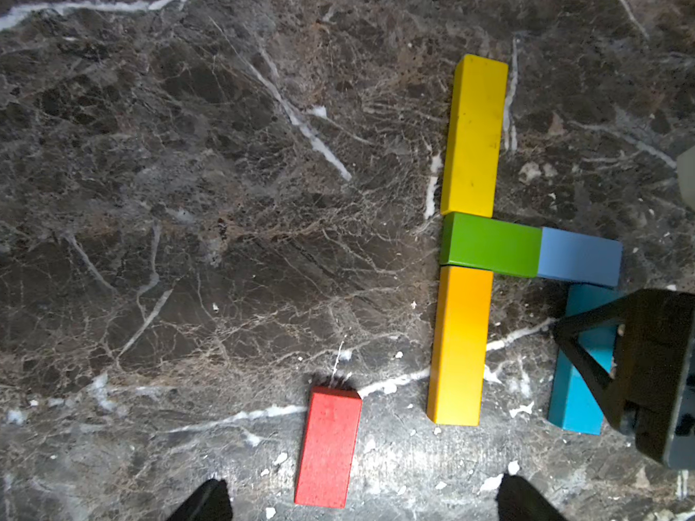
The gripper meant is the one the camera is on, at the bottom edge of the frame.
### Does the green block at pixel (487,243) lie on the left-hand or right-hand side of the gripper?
Right.

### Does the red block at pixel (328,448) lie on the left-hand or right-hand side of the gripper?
Left.

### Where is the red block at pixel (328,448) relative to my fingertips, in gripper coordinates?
Left by 0.017m, down by 0.076m, forward by 0.079m.

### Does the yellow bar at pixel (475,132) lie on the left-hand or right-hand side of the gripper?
Right.

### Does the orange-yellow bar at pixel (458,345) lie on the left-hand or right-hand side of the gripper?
Right.

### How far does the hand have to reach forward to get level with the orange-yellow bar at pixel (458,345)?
0.114m.

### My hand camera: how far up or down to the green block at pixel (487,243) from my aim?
Up by 0.018m.

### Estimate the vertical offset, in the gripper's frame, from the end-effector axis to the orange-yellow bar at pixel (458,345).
Down by 0.034m.

